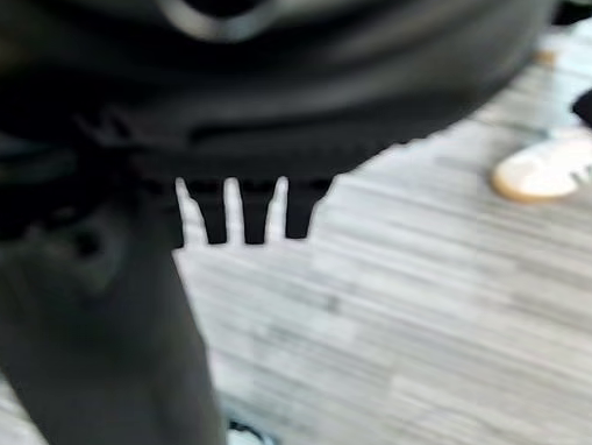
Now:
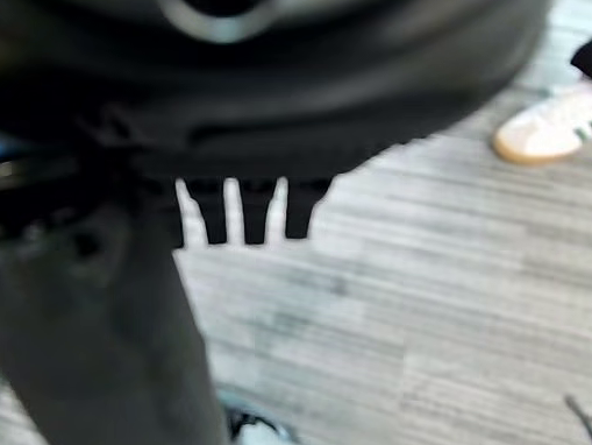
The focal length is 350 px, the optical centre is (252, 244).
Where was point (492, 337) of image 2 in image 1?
[477, 366]
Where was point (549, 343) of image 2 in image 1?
[531, 376]
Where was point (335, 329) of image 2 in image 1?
[326, 346]
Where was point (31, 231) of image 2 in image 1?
on the gripper
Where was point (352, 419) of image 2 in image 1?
[336, 436]
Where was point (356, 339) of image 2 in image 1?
[346, 358]
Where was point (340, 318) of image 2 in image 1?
[332, 336]
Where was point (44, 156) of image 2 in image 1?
on the gripper
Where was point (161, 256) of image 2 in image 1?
on the gripper
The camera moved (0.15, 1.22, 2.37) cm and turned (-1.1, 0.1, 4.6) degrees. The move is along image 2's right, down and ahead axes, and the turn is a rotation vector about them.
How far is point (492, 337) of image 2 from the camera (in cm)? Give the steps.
In image 1: (477, 366)
Lens distortion: small
Corrected for the turn = (477, 366) rotated by (1.1, -0.1, -4.6) degrees = (484, 340)
Parallax in x = 484 − 492 = -8 px, too small to triangulate
Depth by eye ≈ 53.7 cm
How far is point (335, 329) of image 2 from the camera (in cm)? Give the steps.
In image 1: (326, 346)
Lens distortion: small
Corrected for the turn = (326, 346) rotated by (1.1, -0.1, -4.6) degrees = (333, 333)
Parallax in y = 333 − 329 = 4 px, too small to triangulate
Depth by eye ≈ 55.9 cm
